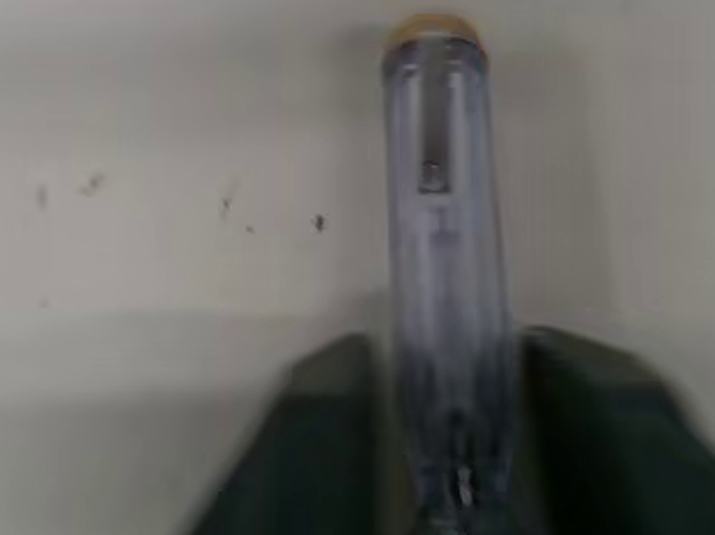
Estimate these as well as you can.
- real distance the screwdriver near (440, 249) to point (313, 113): 0.03 m
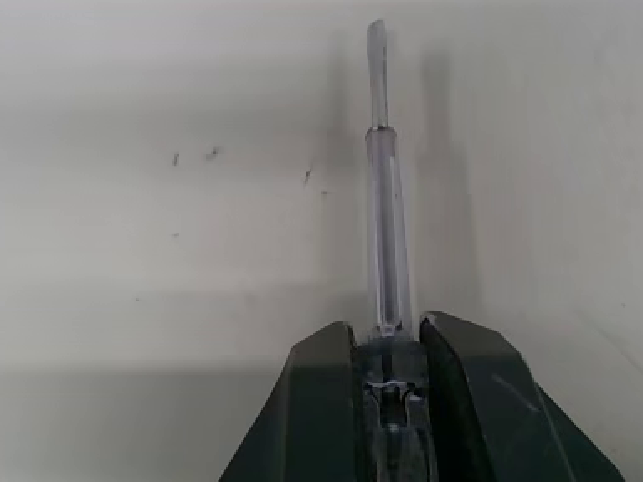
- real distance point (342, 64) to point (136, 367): 0.07 m
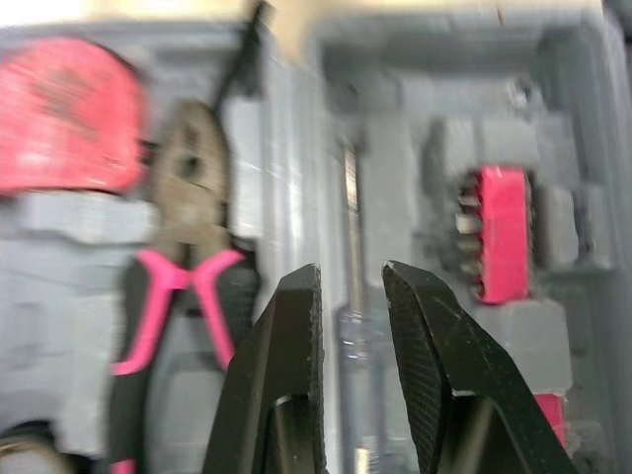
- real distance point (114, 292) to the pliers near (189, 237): 0.03 m
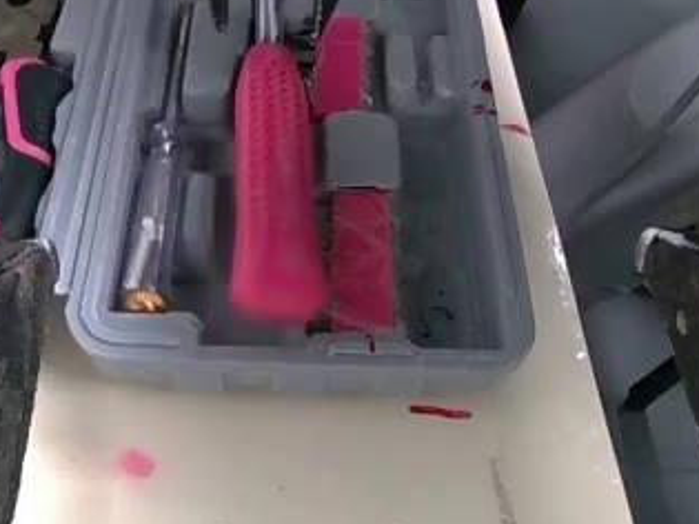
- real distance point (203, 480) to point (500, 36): 0.20 m
